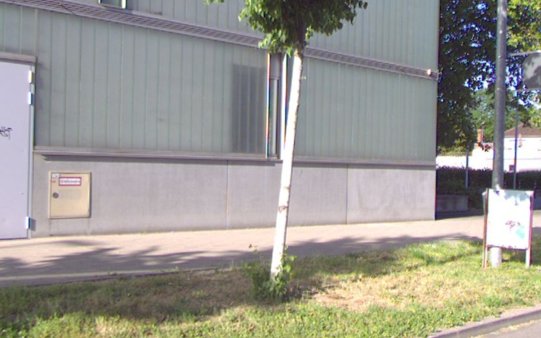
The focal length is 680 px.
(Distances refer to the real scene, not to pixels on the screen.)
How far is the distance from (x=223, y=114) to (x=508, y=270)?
597 centimetres

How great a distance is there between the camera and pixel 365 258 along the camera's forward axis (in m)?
10.3

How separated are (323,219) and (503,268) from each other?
5.54 m

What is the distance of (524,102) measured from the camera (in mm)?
26295

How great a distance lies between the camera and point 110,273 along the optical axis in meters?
8.02

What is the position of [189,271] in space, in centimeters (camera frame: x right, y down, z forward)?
(-102, 124, 851)

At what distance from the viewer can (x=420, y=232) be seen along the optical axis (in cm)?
1463

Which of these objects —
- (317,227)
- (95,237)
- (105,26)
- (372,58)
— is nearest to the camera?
(95,237)

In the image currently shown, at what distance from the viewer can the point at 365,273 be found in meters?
9.04

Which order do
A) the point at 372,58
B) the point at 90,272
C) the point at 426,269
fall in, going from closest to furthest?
the point at 90,272 → the point at 426,269 → the point at 372,58

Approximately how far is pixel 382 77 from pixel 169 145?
268 inches

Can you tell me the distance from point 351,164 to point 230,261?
7373 millimetres

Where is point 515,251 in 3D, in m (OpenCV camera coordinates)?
(4.21, 1.37, 12.15)

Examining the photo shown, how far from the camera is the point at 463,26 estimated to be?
28.2m

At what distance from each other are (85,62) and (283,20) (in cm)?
519

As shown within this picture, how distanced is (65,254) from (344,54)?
899 centimetres

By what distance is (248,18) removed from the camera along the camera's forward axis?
7.33 metres

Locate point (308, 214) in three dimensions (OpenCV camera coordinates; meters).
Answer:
(0.82, 0.98, 15.14)

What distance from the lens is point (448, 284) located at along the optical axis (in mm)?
8681

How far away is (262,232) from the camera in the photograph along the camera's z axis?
12861 mm

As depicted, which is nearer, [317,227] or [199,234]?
[199,234]

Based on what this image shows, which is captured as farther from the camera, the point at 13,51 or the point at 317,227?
the point at 317,227
